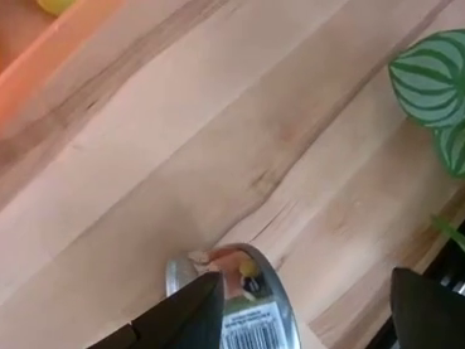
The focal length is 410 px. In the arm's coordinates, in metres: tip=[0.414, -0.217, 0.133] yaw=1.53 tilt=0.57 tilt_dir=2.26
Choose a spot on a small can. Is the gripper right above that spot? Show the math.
Small can: pixel (243, 348)
Where the gripper would land: (231, 271)
Error right in the image: about 0.001 m
Error up in the image: about -0.029 m
Image right, in the arm's axes = (cos(yaw), sin(yaw)) = (cos(1.53), sin(1.53)) = (0.041, 0.999)
Image up, in the arm's axes = (-sin(yaw), cos(yaw)) = (-0.999, 0.041)
Move = error right * image right + error up * image up = 0.001 * (0.041, 0.999) + (-0.029) * (-0.999, 0.041) = (0.029, 0.000) m
Goal = tip + move = (0.414, -0.217) + (0.029, 0.000) = (0.443, -0.217) m
Length of the move = sqrt(0.029^2 + 0.000^2) = 0.029 m
Lined up (within 0.02 m)? 0.029 >= 0.02, so no
